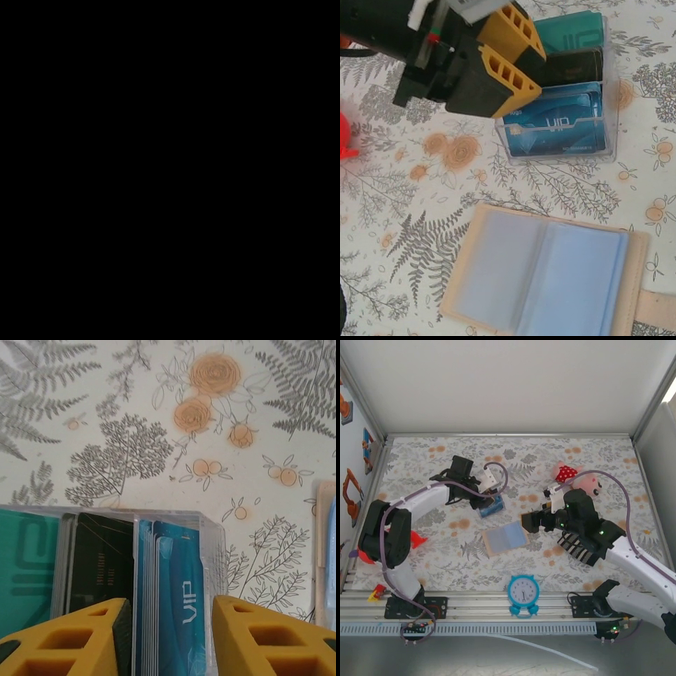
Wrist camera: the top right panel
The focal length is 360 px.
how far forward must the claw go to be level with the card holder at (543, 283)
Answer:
Around 147 millimeters
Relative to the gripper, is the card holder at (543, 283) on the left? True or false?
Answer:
False
